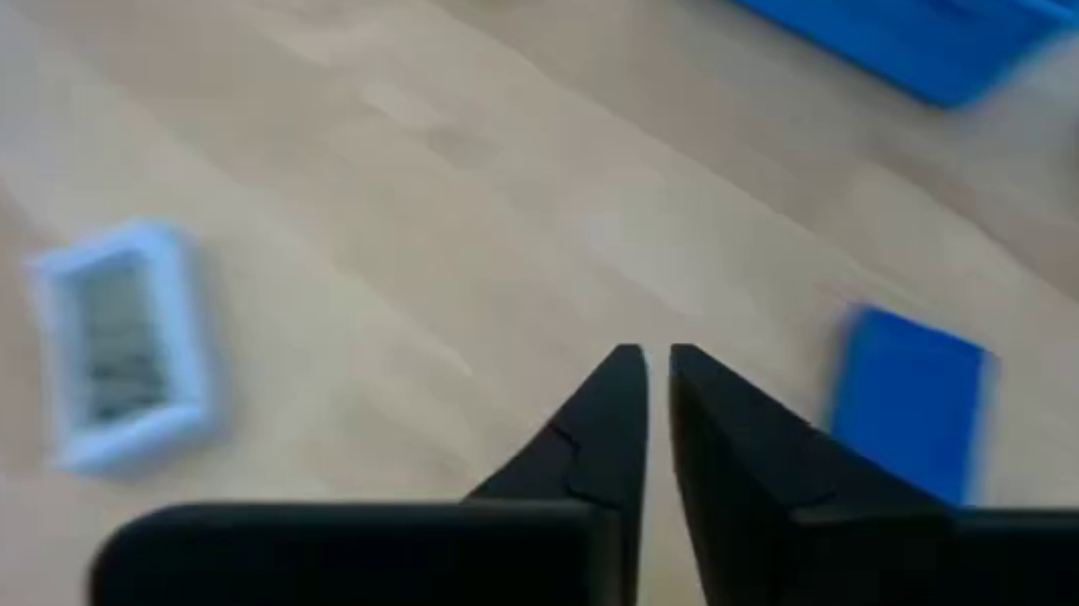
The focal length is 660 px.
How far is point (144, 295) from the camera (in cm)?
17.8
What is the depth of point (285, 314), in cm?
19.2
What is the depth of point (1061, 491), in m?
0.17
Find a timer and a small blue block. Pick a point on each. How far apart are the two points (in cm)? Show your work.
Timer: pixel (124, 346), depth ~ 17.3 cm
Small blue block: pixel (912, 394), depth ~ 16.8 cm
Difference across the image ~ 20.8 cm
Depth difference = 17.3 - 16.8 = 0.5 cm
Distance = sqrt(difference across the image**2 + depth difference**2) = sqrt(20.8**2 + 0.5**2) = 20.8 cm
